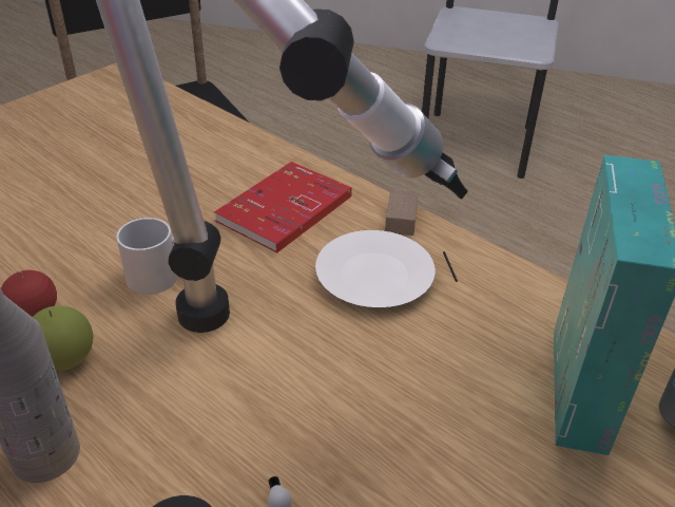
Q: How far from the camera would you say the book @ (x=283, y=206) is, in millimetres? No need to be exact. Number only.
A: 1195
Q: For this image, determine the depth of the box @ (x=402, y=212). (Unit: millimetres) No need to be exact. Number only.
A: 1165
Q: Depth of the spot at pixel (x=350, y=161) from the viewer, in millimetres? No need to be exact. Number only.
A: 2793
